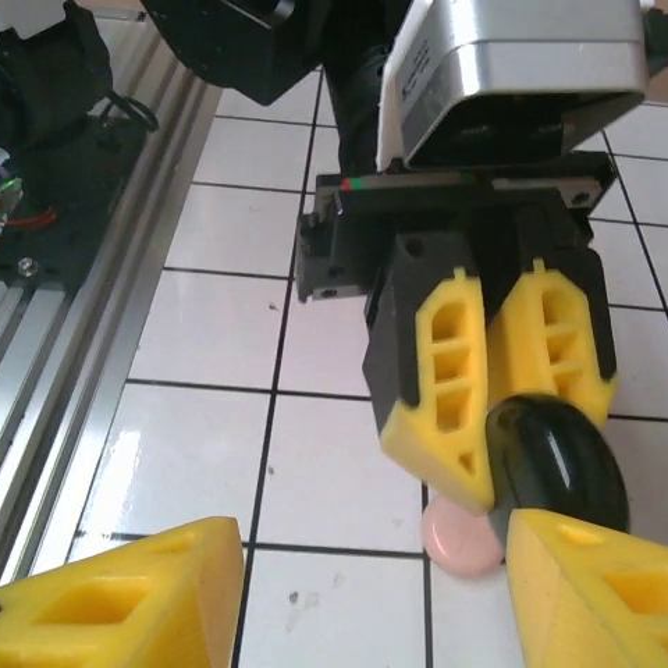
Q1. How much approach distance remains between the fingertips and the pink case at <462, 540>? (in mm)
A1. 155 mm in the pointing direction.

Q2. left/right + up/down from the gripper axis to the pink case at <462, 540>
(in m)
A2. Shift 0.054 m to the right and 0.163 m down.

